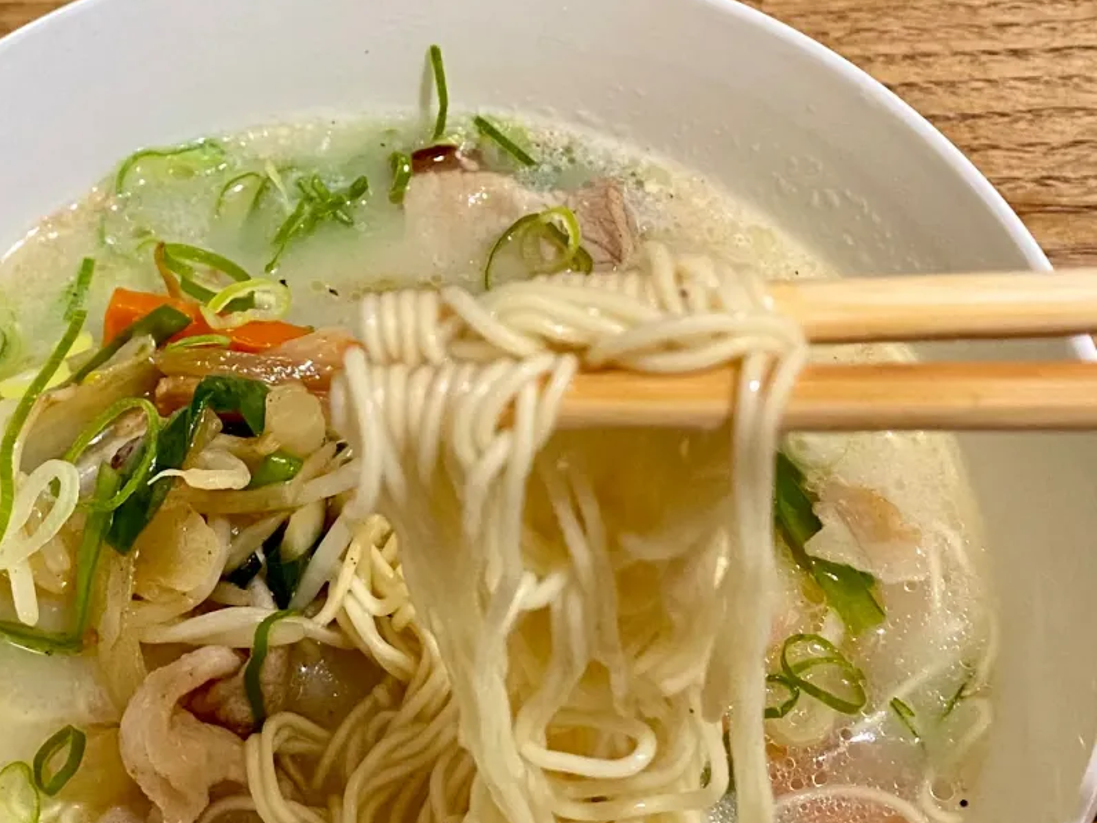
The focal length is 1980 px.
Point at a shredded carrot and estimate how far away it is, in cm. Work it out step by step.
Pixel: (237, 335)
Edges: (108, 308), (309, 332)
Span in pixels = sqrt((309 - 108)^2 + (332 - 308)^2) = 202 px
Real span: about 3.2 cm
Distance = focal length * real span / span in pixels = 1980 * 3.2 / 202 = 31.4 cm
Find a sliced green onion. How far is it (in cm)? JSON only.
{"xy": [7, 459], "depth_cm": 29.2}
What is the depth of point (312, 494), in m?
0.28
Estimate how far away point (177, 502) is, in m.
0.28
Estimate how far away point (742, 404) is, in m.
0.21
